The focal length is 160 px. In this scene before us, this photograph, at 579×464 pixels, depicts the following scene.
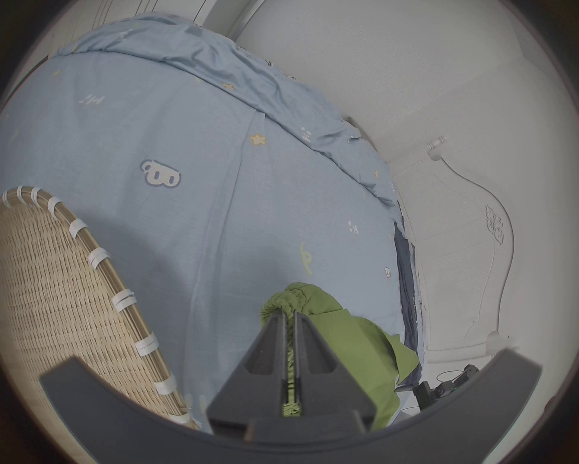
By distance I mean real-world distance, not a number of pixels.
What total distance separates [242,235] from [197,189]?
0.264 feet

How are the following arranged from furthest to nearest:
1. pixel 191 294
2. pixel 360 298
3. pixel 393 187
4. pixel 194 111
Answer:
pixel 393 187 > pixel 360 298 > pixel 194 111 > pixel 191 294

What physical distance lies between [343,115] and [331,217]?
1371 mm

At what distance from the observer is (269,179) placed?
256 millimetres

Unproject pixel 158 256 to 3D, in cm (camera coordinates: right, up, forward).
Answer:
(-12.8, -2.4, 12.4)

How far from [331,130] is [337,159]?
0.09m

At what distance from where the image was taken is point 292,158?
1.061ft

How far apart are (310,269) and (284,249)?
5.6 cm

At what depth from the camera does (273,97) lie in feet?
1.04

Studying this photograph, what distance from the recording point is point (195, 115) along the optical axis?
20.0cm

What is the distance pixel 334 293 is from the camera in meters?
0.26

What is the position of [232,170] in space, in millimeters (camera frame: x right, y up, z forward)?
(-84, 91, 215)

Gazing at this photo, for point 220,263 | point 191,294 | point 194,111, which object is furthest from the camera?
point 194,111

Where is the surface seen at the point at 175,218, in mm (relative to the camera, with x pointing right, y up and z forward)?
(-124, 14, 146)

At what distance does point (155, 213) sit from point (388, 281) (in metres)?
0.59

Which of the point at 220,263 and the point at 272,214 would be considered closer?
the point at 220,263

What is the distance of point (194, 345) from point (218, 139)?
0.28 m

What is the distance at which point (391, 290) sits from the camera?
447mm

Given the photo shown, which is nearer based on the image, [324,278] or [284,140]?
[324,278]

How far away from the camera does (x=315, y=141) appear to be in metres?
0.40

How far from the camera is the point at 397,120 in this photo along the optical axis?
3.724 ft

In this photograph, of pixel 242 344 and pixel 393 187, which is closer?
pixel 242 344

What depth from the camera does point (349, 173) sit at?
1.664ft
